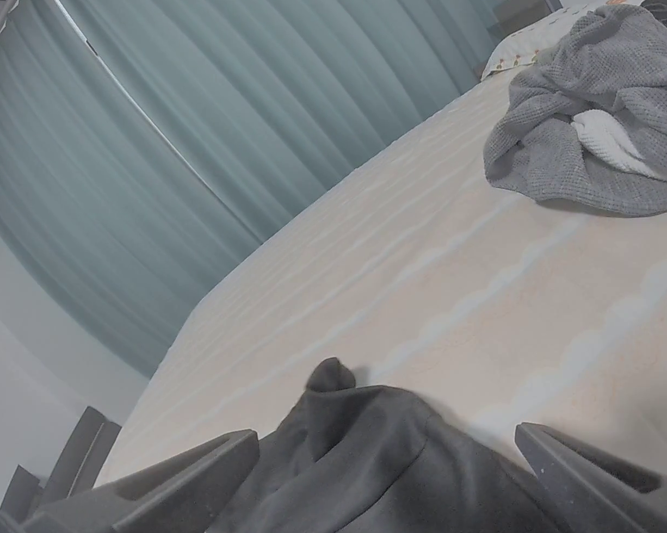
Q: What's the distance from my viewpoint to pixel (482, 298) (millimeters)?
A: About 167 millimetres
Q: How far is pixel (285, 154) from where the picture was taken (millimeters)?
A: About 1309 millimetres
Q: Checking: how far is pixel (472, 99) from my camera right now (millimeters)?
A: About 691 millimetres
